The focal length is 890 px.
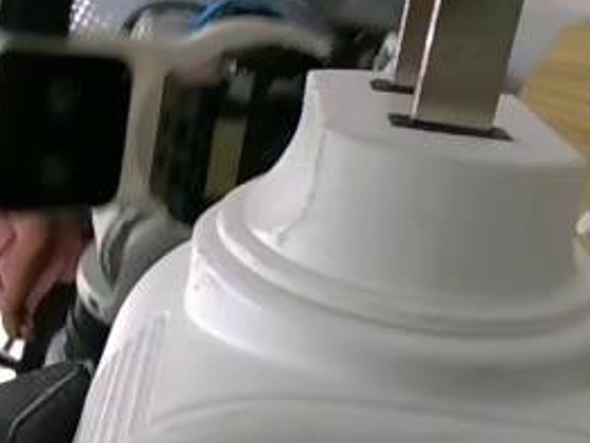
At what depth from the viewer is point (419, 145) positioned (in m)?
0.067

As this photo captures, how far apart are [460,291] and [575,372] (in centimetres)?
1.2

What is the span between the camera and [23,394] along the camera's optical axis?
82 mm

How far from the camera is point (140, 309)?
0.084m

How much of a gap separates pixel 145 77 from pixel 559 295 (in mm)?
158

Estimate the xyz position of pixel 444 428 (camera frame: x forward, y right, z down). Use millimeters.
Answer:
(65, 11, 15)

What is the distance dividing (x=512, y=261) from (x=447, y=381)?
0.035 ft

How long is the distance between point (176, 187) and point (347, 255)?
155mm

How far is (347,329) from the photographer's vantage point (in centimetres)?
6.7

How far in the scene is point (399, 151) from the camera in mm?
66

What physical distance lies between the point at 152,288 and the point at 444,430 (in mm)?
34

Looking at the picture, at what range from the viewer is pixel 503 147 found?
70mm

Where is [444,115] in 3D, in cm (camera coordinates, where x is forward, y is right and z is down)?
(7.5, 1.2, -0.9)

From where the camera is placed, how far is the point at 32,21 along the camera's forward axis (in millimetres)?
196

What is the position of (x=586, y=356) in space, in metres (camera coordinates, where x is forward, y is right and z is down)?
(0.071, 0.023, 0.011)

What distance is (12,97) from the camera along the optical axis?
0.191 m

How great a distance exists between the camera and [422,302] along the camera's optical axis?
68 millimetres
